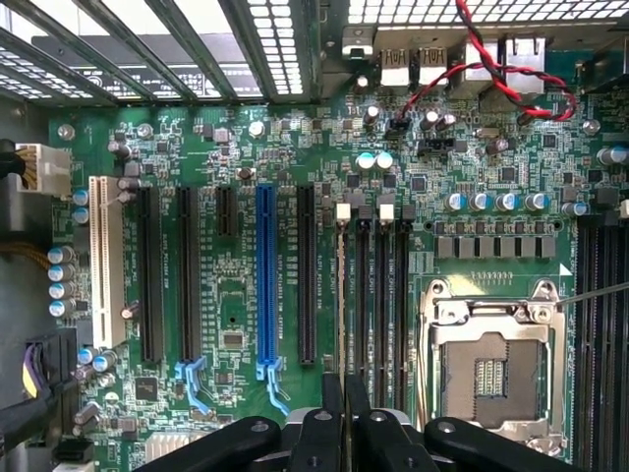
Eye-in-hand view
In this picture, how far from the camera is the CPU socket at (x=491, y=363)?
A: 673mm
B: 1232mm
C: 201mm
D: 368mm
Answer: C: 201mm
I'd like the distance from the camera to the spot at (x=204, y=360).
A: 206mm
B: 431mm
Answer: A: 206mm
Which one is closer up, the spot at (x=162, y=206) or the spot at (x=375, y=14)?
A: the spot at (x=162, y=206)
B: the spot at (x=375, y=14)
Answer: B: the spot at (x=375, y=14)
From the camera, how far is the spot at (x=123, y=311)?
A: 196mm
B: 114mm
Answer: A: 196mm
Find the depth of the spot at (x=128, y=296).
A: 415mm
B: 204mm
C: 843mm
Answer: B: 204mm
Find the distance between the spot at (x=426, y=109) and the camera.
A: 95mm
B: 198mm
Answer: B: 198mm
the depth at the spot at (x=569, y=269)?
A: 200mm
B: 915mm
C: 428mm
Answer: A: 200mm
